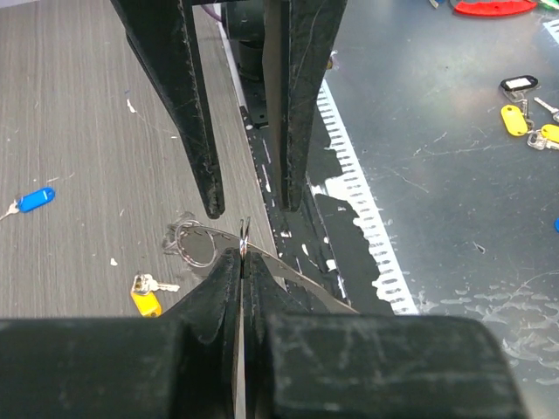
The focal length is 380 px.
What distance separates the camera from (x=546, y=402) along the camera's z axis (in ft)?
1.241

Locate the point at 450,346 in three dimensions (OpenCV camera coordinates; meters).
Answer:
(0.015, 0.012, 0.034)

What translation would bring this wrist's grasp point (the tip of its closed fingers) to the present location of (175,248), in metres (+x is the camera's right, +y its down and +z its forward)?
(-0.108, 0.027, 0.291)

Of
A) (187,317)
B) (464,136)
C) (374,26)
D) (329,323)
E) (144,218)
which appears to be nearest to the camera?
(329,323)

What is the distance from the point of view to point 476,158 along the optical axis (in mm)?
492

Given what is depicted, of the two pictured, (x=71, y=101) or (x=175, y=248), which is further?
(x=71, y=101)

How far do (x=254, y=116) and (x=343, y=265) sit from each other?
0.232 m

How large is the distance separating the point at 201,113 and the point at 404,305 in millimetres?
372

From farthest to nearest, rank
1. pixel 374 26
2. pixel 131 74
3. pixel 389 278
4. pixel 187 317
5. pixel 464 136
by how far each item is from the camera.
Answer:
pixel 374 26 > pixel 131 74 > pixel 464 136 > pixel 389 278 > pixel 187 317

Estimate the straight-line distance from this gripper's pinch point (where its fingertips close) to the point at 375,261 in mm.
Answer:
313

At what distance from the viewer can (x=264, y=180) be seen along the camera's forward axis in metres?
0.478

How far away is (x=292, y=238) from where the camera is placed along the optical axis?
445 millimetres

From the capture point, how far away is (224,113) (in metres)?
0.523

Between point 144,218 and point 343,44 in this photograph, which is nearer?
point 144,218

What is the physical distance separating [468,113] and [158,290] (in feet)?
1.496

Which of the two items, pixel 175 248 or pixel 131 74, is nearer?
pixel 175 248

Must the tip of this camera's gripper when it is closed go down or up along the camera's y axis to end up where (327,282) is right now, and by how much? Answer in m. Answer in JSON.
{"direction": "down", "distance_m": 0.062}

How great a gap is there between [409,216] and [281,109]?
381mm

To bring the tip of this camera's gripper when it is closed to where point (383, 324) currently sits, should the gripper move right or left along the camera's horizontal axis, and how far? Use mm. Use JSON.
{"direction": "right", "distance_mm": 25}

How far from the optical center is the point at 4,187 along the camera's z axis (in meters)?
0.470

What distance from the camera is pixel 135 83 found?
21.48 inches

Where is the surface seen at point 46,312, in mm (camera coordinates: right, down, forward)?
(-265, 118, 404)

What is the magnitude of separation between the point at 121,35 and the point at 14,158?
259 millimetres

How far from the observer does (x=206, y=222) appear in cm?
45.4

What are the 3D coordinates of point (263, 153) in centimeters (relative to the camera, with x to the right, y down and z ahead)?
(-2.2, -7.4, 49.5)

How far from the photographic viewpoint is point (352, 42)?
57.5 centimetres

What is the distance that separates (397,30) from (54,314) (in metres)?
0.611
